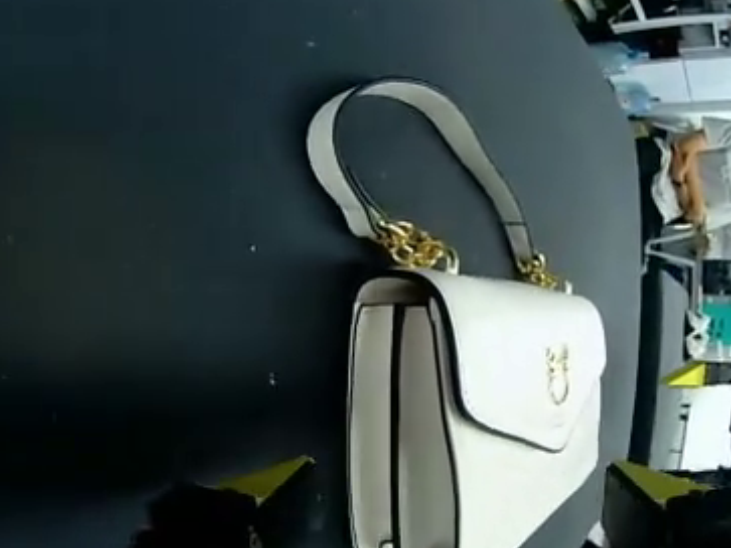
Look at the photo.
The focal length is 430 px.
The small gold metal emblem @ <560, 373>: less than 17 inches from camera? Yes or no?
Yes
Q: distance between the spot at <657, 29> and the small gold metal emblem @ <560, 373>?
Approximately 156.5 inches
Please report the distance between the lens and the spot at <158, 55>.
Approximately 4.7 inches
How far does the spot at <421, 168> lie from the point of view of this shot?
Approximately 8.5 inches
Checking: how far is the spot at <540, 240> from my camera right now?
Approximately 12.6 inches
Which is nearest the camera out of the spot at <470, 156> and the spot at <657, 29>?
The spot at <470, 156>
How far away does the spot at <244, 414> sit from the point where this was shot?
Approximately 5.7 inches
Give the 3D distance separating the spot at <470, 156> and the spot at <158, 55>.
Approximately 7.0 inches
